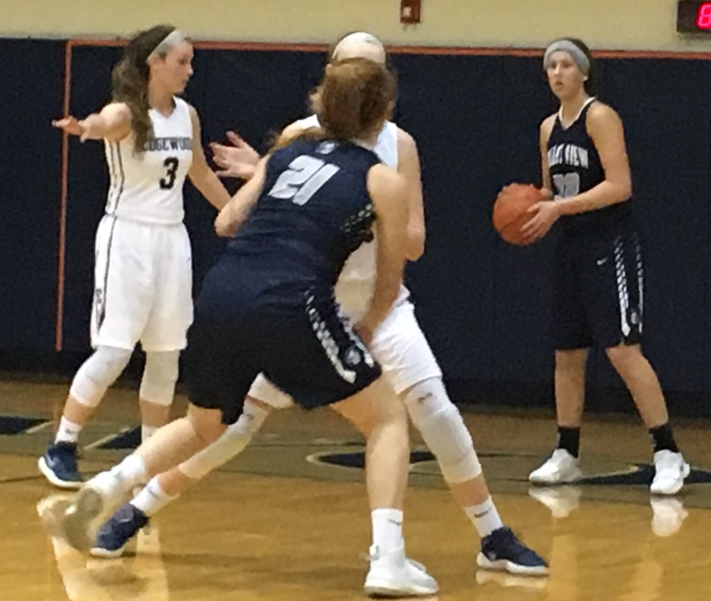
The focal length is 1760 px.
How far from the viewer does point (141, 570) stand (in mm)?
5004

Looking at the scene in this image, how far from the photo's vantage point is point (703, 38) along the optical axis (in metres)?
9.35

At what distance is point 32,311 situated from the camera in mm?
10445

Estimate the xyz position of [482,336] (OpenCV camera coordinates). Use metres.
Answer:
(0.69, 0.20, 9.65)

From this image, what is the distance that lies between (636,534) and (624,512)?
18.0 inches

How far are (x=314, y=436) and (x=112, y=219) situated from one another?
2168 millimetres

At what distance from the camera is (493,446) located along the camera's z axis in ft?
26.5

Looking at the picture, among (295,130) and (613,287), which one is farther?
(613,287)

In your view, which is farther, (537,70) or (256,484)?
(537,70)

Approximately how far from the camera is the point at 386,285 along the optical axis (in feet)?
15.5

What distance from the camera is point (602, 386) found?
940 cm

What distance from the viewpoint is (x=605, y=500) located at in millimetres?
6578

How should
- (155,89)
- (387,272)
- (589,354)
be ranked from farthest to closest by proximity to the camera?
1. (589,354)
2. (155,89)
3. (387,272)

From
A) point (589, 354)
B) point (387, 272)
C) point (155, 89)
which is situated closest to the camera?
point (387, 272)

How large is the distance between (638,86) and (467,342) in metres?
1.66

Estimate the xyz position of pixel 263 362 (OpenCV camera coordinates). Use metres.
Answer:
(-0.24, 0.16, 4.63)

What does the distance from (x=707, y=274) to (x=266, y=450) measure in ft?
9.41

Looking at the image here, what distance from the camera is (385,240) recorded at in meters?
4.67

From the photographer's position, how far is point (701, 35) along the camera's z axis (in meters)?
9.34

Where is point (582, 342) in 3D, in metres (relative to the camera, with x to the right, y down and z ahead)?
(0.91, 0.17, 7.07)

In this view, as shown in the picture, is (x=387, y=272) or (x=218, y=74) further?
(x=218, y=74)

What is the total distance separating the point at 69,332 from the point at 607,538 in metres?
5.33

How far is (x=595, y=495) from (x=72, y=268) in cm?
463
